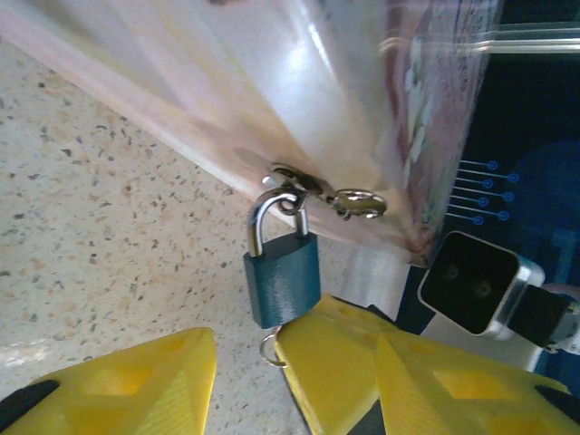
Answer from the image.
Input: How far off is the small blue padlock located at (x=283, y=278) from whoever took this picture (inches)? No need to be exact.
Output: 4 inches
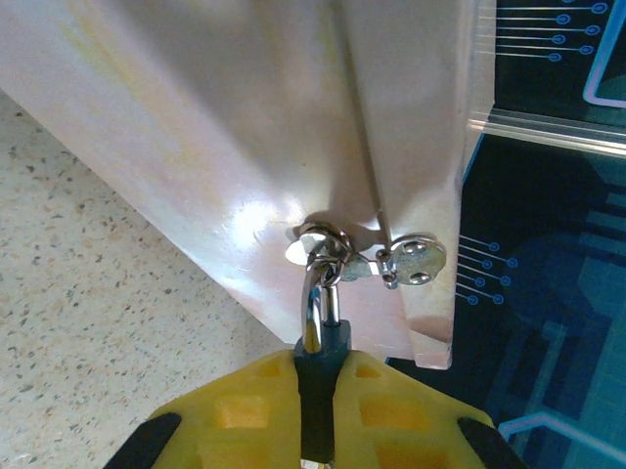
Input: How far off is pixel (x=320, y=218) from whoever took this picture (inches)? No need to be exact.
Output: 3 inches
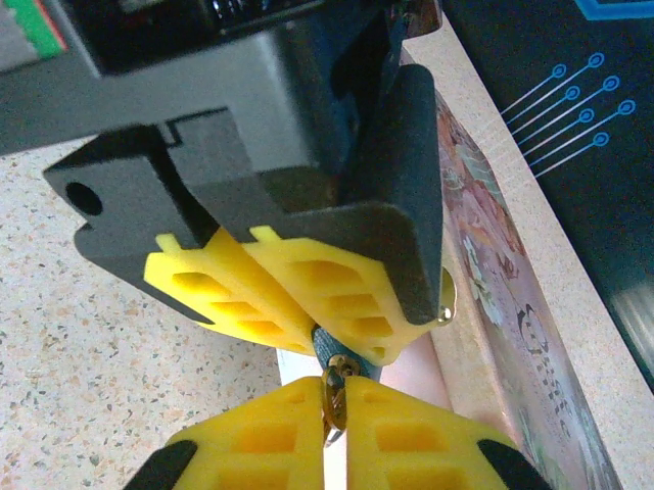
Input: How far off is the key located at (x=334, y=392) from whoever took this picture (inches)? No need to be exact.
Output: 3 inches
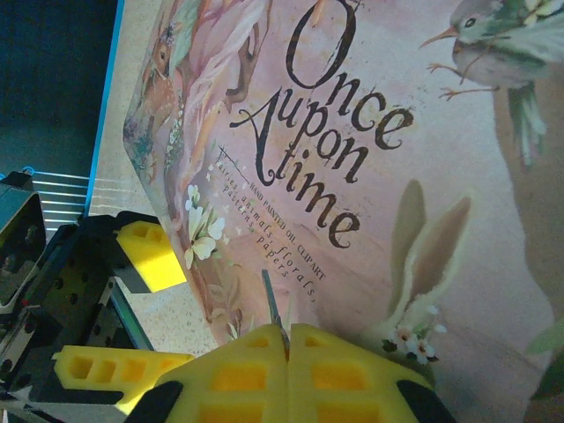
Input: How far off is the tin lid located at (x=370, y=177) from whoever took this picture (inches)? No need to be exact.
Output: 3 inches
